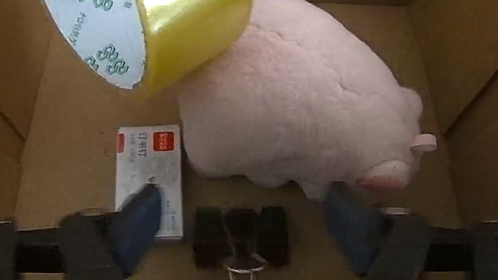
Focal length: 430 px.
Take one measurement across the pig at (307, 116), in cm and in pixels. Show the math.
True span ~ 7.2 cm
Edge pixels: (251, 181), (369, 47)
Apparent span = sqrt((369 - 251)**2 + (181 - 47)**2) = 179 px
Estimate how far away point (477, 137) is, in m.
0.183
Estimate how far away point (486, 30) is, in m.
0.172
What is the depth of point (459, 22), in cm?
19.8
